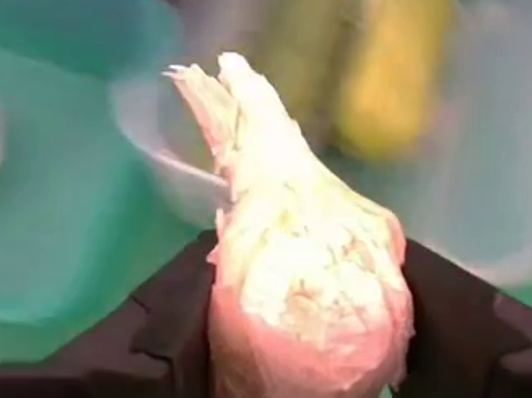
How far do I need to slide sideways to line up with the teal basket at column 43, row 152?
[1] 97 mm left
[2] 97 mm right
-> 1
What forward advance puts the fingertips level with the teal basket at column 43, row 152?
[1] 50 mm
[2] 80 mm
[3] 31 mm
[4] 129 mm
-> 4
